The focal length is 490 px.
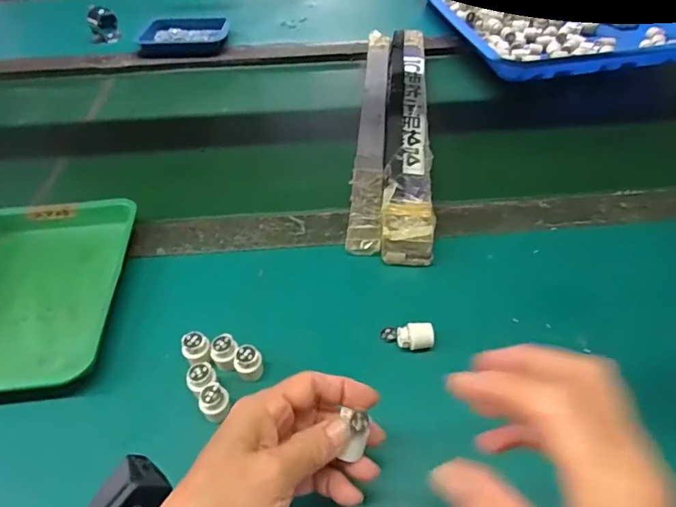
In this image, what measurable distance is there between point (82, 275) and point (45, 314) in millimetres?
50

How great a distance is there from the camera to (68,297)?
45.6 cm

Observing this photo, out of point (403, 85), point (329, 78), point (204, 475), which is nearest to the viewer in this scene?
point (204, 475)

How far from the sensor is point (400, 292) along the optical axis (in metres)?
0.453

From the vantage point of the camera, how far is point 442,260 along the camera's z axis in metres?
0.478

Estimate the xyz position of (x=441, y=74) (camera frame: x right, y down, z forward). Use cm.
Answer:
(16.1, -27.9, 76.2)

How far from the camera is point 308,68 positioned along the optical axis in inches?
31.40

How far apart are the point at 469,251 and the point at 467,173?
0.537ft

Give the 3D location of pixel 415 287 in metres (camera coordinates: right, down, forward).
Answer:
(0.072, 0.032, 0.457)

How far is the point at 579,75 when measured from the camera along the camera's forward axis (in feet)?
2.416

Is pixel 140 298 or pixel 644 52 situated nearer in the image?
pixel 140 298

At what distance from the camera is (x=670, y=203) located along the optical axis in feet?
1.717

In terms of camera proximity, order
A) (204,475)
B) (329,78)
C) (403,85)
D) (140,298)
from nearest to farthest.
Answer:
(204,475)
(140,298)
(403,85)
(329,78)

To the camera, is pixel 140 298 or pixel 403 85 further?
pixel 403 85

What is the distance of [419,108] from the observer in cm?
63.7

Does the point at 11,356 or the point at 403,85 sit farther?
the point at 403,85

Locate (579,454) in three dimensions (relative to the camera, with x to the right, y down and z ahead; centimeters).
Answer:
(8.7, 7.2, 17.6)

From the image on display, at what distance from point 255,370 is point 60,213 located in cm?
29.8

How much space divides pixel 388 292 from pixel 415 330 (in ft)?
0.204

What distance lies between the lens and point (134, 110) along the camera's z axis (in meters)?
0.739

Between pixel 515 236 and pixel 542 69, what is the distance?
1.165 ft

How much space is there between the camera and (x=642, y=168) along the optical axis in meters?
0.602

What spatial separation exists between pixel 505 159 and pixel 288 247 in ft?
1.076
